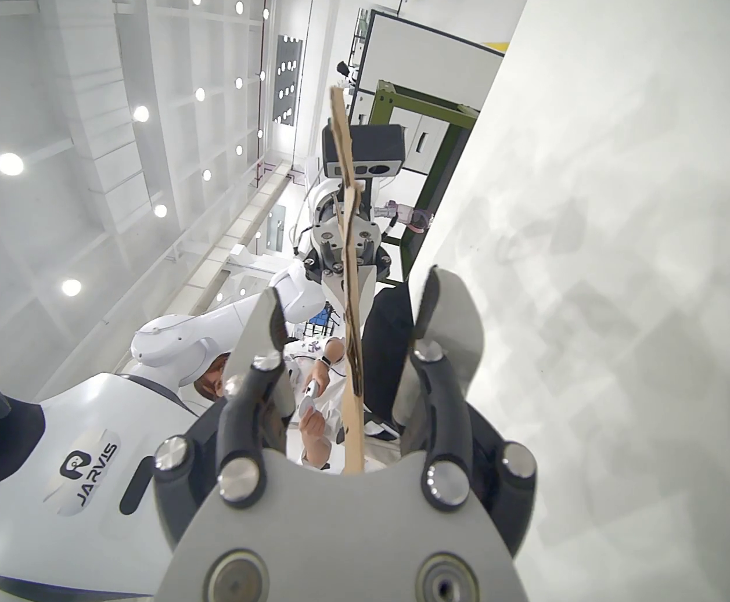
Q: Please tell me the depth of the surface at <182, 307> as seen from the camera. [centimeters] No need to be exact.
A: I'd estimate 473 centimeters.
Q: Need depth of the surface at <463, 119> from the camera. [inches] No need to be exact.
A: I'd estimate 27 inches.
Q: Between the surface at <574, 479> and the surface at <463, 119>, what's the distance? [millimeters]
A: They're about 774 millimeters apart.
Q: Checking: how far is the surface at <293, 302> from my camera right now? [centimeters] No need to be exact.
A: Looks like 55 centimeters.
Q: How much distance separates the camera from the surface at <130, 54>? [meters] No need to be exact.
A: Depth: 3.21 meters.
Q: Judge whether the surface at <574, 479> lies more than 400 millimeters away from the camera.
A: no
